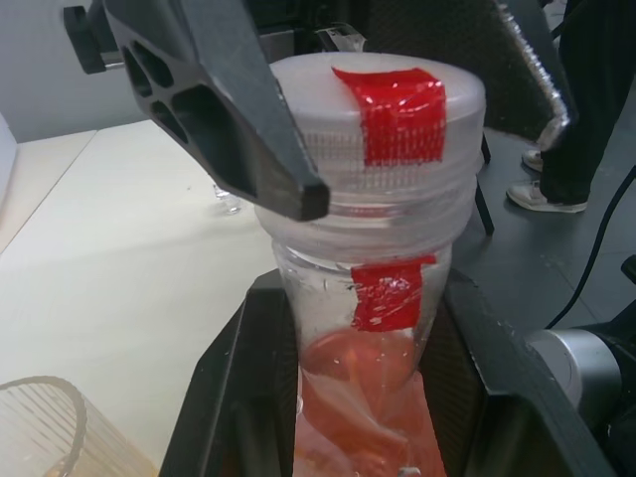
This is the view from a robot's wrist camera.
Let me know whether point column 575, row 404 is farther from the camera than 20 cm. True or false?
True.
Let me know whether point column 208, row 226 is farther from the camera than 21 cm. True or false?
True.
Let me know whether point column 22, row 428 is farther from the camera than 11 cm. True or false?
True.
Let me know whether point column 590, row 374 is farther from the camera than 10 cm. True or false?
True.
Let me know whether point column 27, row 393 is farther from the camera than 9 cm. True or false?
True.
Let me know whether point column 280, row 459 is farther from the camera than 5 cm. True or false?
True.
